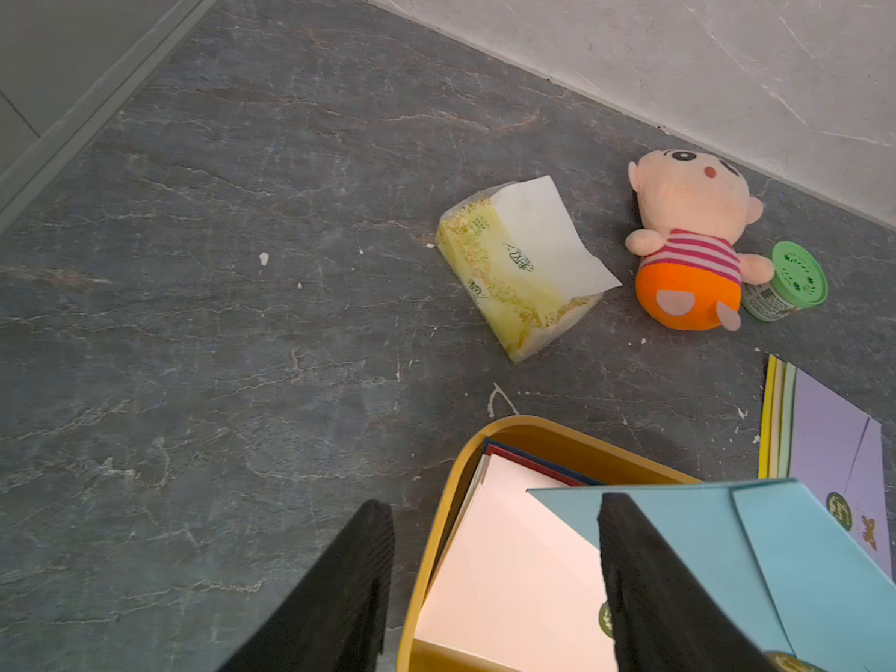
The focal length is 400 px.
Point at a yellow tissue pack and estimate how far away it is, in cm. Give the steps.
Pixel: (535, 282)
Edges: (480, 192), (569, 327)
Size in the image = √((569 − 480)² + (327 − 192)²) = 162 px
True size ≈ 13.0 cm
Distance from the camera = focal length × true size / size in the image = 400 × 13.0 / 162 = 32.1 cm
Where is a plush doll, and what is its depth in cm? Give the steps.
Pixel: (700, 207)
Edges: (699, 153), (699, 329)
Size in the image = 329 − 153 = 176 px
True size ≈ 15.7 cm
Distance from the camera = focal length × true size / size in the image = 400 × 15.7 / 176 = 35.7 cm
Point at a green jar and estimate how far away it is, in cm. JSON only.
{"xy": [792, 292], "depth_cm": 39.7}
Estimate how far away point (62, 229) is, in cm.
28.4
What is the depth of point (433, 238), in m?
0.365
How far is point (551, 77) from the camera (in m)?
0.511
